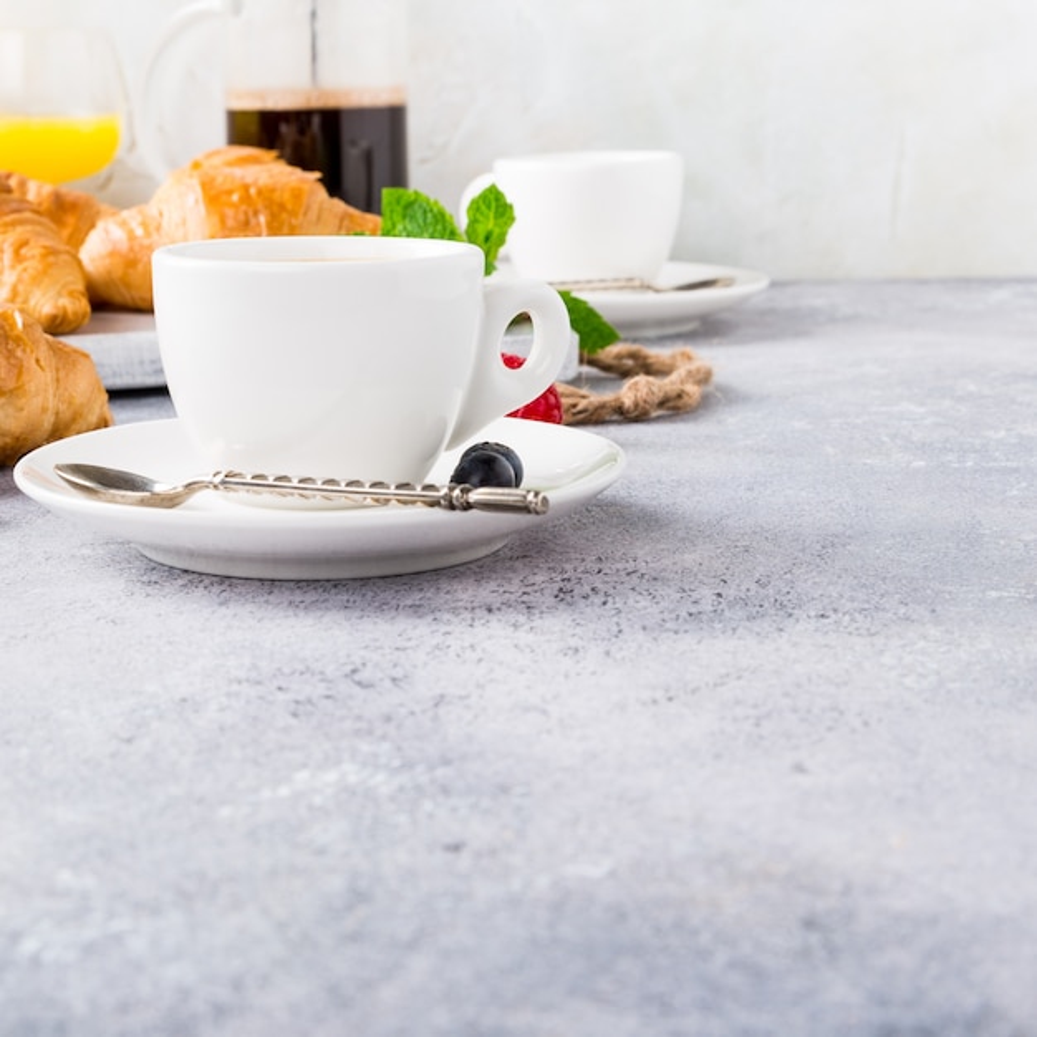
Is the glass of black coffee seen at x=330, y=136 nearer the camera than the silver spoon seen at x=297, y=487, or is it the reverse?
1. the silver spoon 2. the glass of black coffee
1
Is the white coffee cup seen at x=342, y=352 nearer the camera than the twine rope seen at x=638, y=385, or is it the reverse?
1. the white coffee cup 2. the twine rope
1
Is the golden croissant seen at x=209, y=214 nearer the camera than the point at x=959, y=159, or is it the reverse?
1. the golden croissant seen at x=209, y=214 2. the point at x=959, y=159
1
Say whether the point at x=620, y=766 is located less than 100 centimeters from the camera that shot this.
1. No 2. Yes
2
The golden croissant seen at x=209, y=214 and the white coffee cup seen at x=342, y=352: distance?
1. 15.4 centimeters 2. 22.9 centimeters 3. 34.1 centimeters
3
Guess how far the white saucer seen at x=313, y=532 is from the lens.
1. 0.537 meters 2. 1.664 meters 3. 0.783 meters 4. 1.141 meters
1
